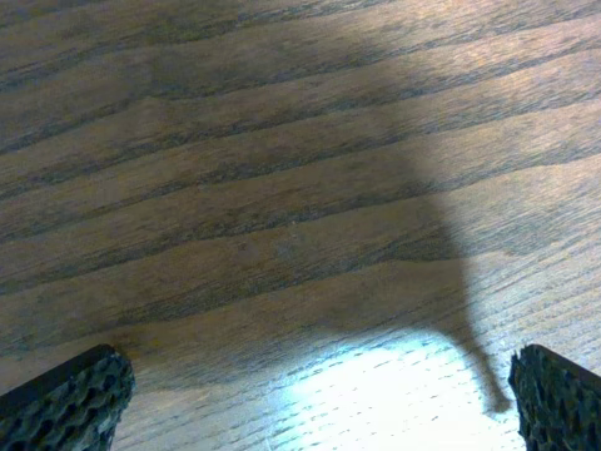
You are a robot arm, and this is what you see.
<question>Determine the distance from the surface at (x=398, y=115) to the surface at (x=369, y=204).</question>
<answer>Approximately 23 mm.</answer>
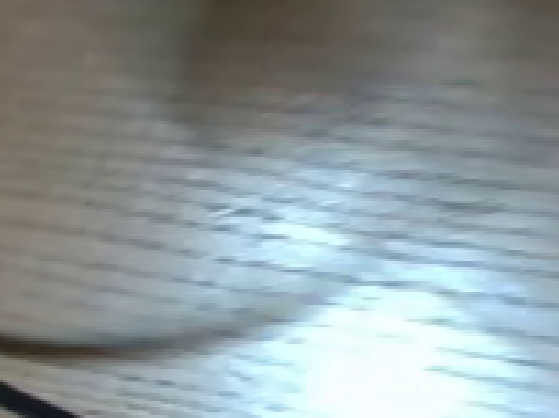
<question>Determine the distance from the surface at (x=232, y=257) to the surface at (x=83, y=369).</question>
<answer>Approximately 41 mm.</answer>
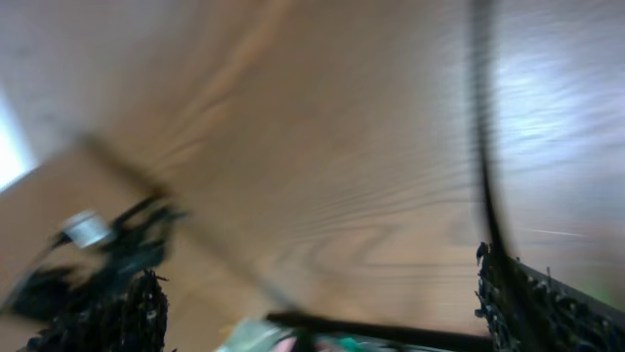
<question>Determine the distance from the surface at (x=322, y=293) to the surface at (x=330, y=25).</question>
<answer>Approximately 438 mm.</answer>
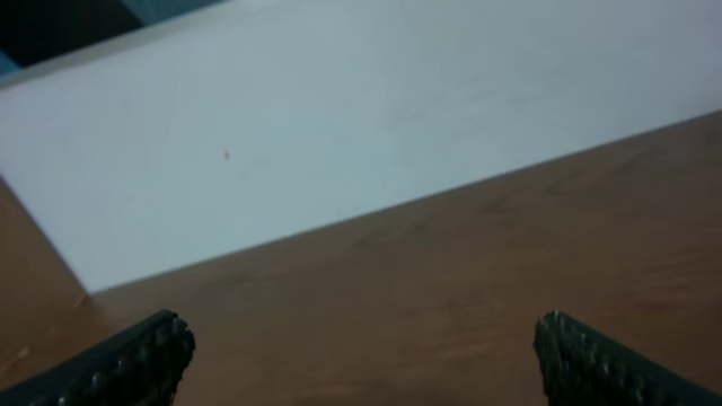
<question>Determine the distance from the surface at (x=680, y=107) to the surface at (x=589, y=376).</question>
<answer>Approximately 746 mm.</answer>
